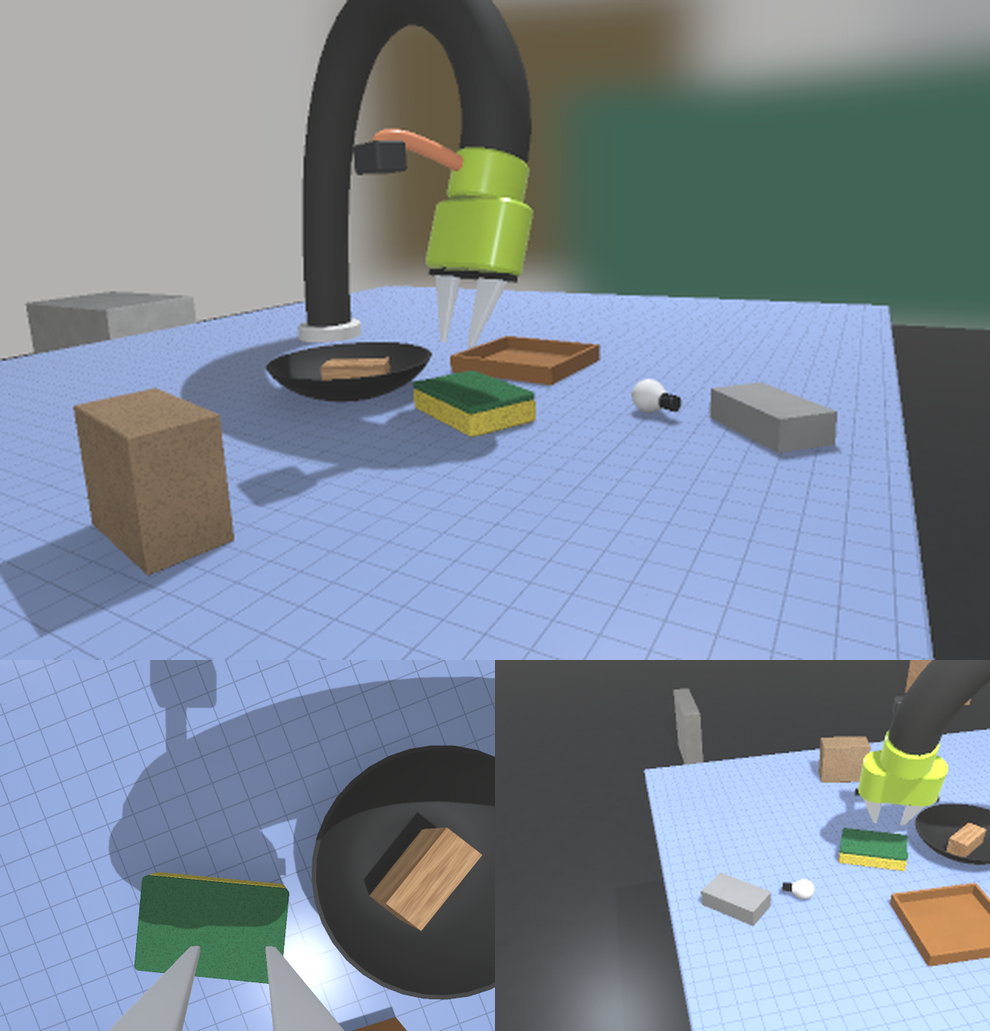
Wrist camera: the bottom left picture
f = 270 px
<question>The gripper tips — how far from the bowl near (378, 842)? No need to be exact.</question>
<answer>13 cm</answer>
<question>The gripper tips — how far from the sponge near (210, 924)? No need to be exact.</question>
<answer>4 cm</answer>
